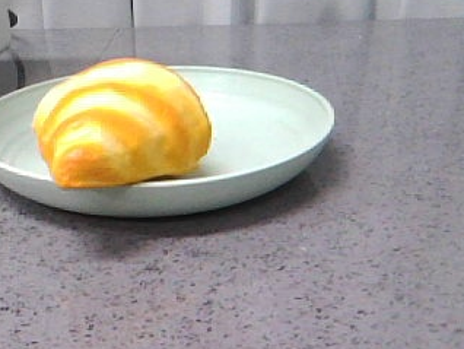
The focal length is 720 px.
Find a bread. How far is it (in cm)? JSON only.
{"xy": [124, 123], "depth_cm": 29.9}
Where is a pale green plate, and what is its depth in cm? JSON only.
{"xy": [270, 120], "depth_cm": 42.4}
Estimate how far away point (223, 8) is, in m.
0.71
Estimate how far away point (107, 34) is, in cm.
70.1
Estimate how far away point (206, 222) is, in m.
0.34
